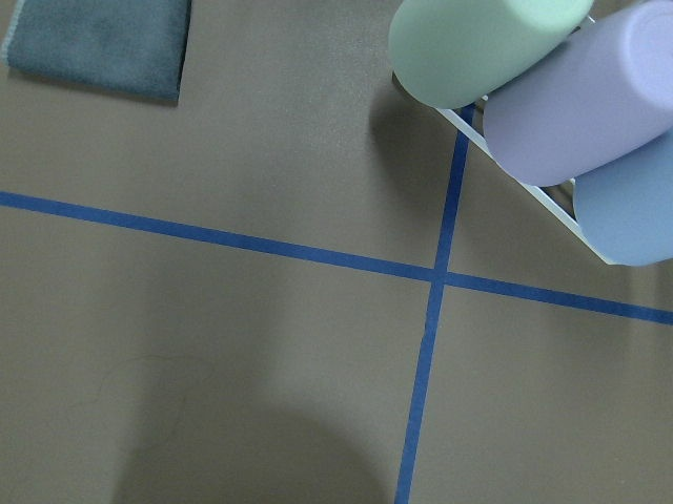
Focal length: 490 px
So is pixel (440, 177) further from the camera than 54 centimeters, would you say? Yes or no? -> No.
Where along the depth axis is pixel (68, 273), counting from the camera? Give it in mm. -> 350 millimeters.
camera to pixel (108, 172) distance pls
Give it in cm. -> 35.4 centimeters.
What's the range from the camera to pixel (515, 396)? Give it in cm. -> 36.1 centimeters.
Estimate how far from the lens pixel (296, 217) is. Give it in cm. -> 36.0 centimeters.
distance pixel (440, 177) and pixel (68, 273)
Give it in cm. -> 28.0 centimeters.
